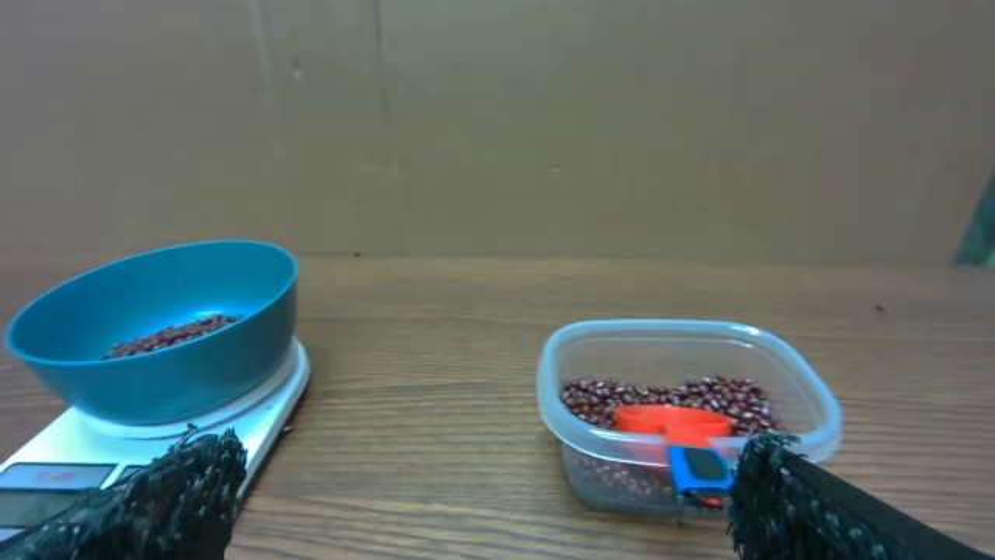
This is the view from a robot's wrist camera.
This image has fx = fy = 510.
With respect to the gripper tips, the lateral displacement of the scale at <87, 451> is 0.259 meters to the left.
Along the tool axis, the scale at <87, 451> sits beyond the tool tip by 0.170 meters.
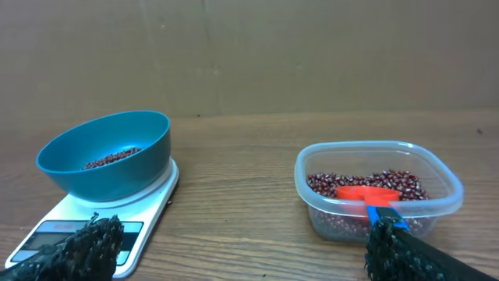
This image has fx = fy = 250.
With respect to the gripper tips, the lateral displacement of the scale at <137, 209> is 0.145 meters to the left.
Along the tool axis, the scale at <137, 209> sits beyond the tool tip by 0.189 meters.
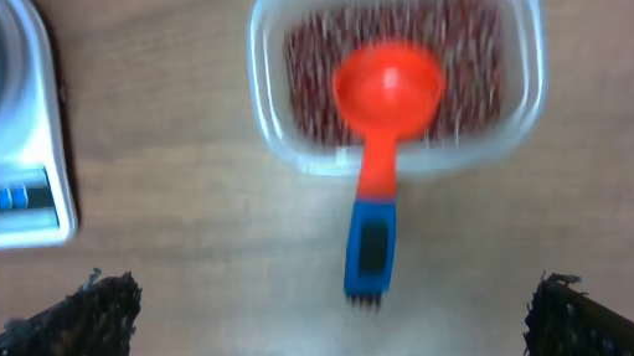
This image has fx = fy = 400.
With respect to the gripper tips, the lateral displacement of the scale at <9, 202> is 0.261 meters to the left.
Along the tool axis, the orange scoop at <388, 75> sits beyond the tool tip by 0.185 meters.
